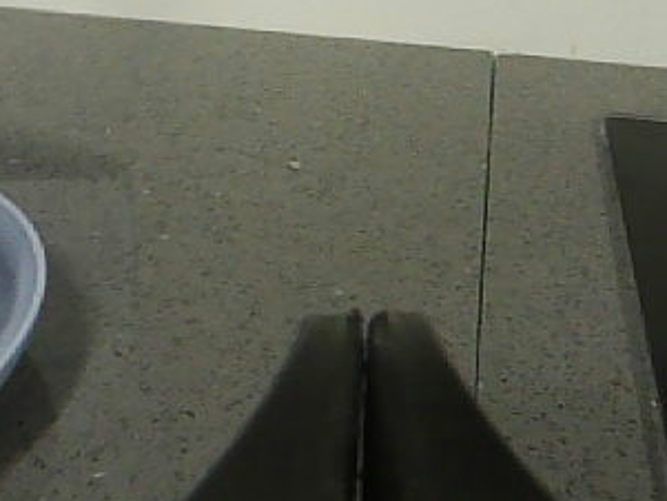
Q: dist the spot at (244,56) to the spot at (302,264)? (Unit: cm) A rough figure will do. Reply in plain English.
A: Going straight from the spot at (244,56) to the spot at (302,264) covers 25 cm.
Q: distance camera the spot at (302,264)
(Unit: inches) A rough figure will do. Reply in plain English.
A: The estimated depth of the spot at (302,264) from the camera is 17 in.
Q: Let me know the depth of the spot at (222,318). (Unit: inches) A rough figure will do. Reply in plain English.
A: In camera coordinates, the spot at (222,318) has a depth of 16 in.
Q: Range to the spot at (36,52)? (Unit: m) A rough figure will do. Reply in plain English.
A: In camera coordinates, the spot at (36,52) has a depth of 0.65 m.
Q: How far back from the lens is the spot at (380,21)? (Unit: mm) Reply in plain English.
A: The spot at (380,21) has a depth from the camera of 692 mm.
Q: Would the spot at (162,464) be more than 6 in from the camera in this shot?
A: Yes
